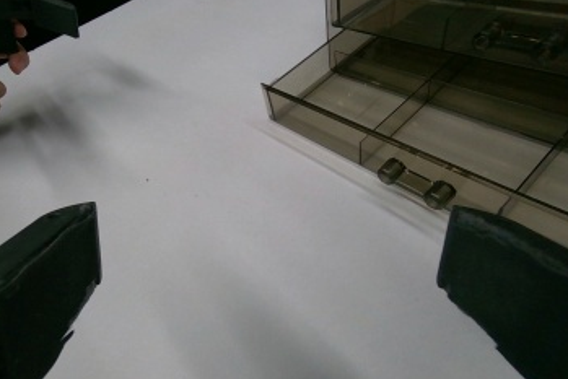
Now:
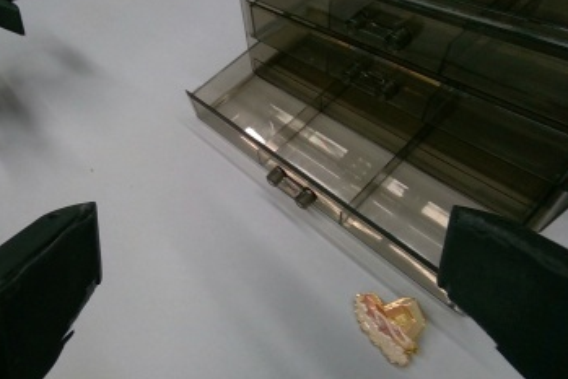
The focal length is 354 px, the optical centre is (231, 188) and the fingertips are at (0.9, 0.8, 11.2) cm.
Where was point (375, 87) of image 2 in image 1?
[529, 44]
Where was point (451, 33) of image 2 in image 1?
out of view
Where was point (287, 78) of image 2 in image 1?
[377, 71]
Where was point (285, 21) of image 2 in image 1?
out of view
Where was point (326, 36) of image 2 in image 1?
[448, 2]
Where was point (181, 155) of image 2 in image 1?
[255, 158]
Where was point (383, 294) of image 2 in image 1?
out of view
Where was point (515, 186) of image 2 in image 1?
out of view
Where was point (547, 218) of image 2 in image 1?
out of view
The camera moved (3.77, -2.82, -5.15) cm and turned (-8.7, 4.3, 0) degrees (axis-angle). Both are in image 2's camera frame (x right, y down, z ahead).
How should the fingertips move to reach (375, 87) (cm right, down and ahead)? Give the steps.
Match in image 1: (529, 44)
Lens distortion: small
Without the rotation = (529, 44) rotated by (8.7, -4.3, 0) degrees = (506, -12)
Shift in x = 506 - 375 = 131 px
Pixels from centre = 506 - 231 = 275 px
Depth = (focal length * move right - pixels from centre * move ahead) / shift = (354 * 3.77 - 275 * (-5.15)) / 131 = (1334.58 - (-1416.25)) / 131 = 2750.83 / 131 = 21.0 cm
Right of the camera = (x - centre x) * depth / focal length = (375 - 231) * 21.0 / 354 = 8.5 cm
Down from the camera = (y - centre y) * depth / focal length = (87 - 188) * 21.0 / 354 = -6.0 cm
Offset = (right, down, depth) - fingertips = (8.5, -6.0, 21.0) - (0.9, 0.8, 11.2) = (7.6, -6.8, 9.8) cm
Between the fingers? no
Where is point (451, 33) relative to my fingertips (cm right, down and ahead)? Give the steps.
Match in image 1: out of view, so can't triangulate
Depth by eye ≈ 16.0 cm
Right of the camera ≈ 10.1 cm
Down from the camera ≈ -7.1 cm
Offset = (right, down, depth) - fingertips = (10.1, -7.1, 16.0) - (0.9, 0.8, 11.2) = (9.2, -7.9, 4.8) cm
Between the fingers? no
